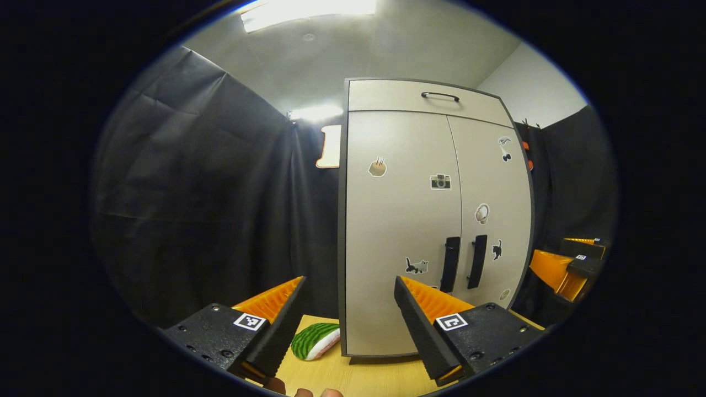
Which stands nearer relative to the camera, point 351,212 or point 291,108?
point 351,212

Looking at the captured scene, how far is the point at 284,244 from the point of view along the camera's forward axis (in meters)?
0.897

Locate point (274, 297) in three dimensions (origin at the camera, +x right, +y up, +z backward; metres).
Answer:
(-0.054, -0.076, -0.097)

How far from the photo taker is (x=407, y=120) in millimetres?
360

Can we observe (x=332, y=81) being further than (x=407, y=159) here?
Yes

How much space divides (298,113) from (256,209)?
79.2cm

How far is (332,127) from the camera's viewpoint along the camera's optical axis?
97.3 centimetres

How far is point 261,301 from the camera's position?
0.087m

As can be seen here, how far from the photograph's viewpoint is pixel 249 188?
642mm

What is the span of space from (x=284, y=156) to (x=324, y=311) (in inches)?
43.55

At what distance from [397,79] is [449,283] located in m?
0.604

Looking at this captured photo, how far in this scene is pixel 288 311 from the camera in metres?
0.084

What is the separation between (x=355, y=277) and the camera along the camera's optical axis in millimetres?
342

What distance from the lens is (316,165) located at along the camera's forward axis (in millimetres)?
986

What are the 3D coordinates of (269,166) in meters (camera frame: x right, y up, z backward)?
(-0.410, 0.194, -0.786)

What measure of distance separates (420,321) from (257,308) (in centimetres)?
9.7

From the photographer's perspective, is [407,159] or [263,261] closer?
[407,159]

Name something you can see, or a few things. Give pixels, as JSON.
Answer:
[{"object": "toy watermelon slice", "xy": [314, 341]}]
